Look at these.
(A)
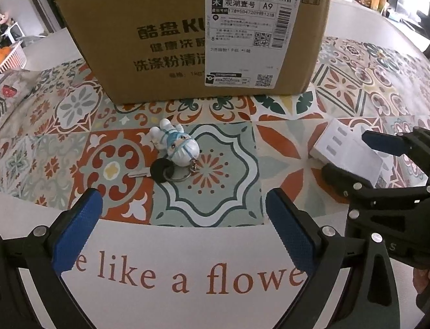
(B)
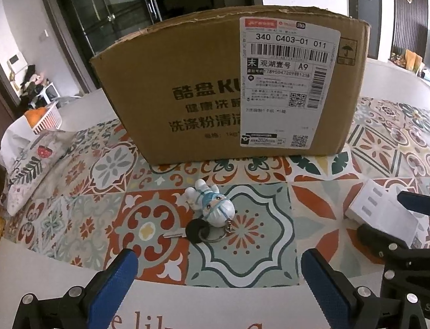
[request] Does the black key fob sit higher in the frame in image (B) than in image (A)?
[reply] no
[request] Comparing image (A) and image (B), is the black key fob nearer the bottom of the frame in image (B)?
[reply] yes
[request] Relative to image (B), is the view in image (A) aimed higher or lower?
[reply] lower
